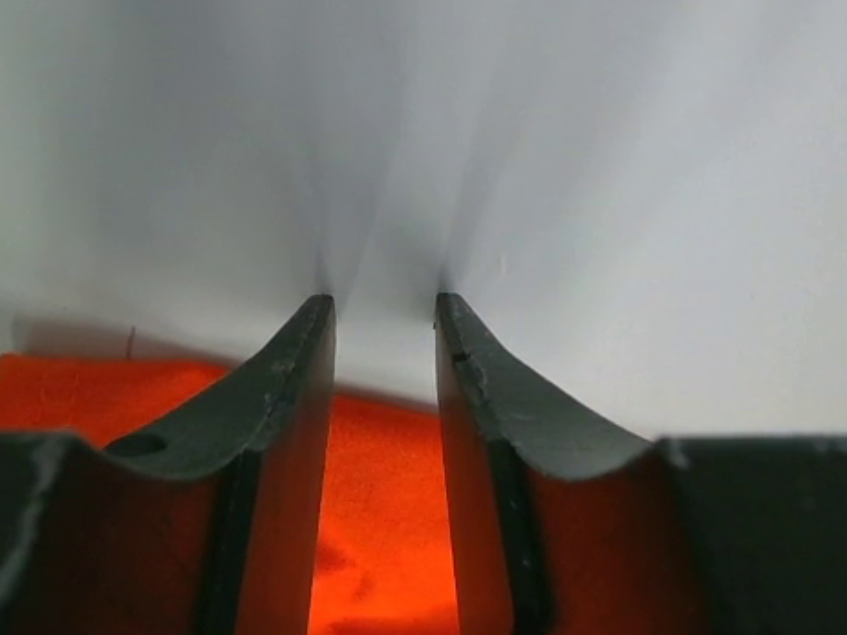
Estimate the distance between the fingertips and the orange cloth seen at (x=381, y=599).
8.8 centimeters in a straight line.
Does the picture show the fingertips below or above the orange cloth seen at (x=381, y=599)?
The fingertips appear above the orange cloth seen at (x=381, y=599) in the picture.
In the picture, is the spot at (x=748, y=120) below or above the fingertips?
The spot at (x=748, y=120) appears above the fingertips in the picture.
